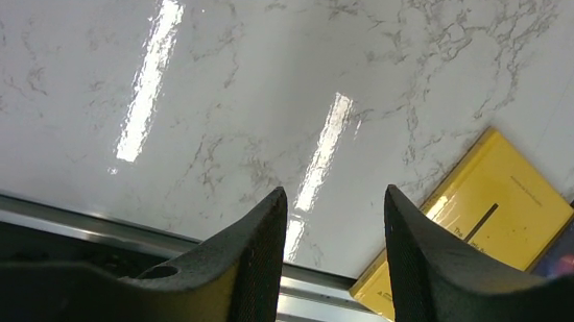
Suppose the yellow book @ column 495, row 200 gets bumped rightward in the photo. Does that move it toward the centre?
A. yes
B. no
B
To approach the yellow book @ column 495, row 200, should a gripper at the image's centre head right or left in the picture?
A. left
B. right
B
